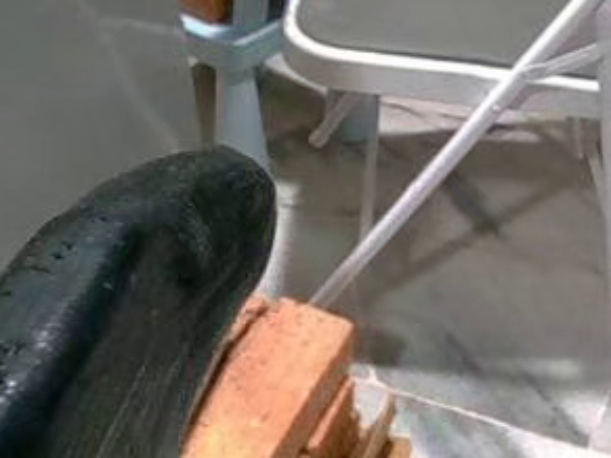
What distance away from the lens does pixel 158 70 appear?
579 mm

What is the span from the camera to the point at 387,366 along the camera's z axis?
3.294ft

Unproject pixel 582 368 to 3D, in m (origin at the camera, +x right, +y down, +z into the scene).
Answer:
(0.330, 0.167, 0.984)

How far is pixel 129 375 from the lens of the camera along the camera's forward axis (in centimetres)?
7.4

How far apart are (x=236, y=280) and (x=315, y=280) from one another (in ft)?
3.282

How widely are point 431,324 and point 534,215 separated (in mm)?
252

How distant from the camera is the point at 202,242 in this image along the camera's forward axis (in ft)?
0.290

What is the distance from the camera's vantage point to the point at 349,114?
124.5cm

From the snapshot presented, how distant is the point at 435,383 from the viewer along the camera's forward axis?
98.3 centimetres

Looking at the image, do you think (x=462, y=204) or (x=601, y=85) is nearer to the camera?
(x=601, y=85)

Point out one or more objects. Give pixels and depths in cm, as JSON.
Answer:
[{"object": "bricks", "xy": [259, 431], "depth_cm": 73.9}]

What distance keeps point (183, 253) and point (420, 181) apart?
2.516 feet

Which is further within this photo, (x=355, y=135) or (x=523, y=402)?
(x=355, y=135)

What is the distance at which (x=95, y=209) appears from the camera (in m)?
0.081

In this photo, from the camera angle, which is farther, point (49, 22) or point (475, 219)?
point (475, 219)

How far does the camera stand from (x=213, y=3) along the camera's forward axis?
102.5 cm

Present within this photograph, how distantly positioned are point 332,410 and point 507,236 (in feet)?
1.465

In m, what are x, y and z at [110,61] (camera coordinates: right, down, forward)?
(-0.115, -0.101, 0.526)
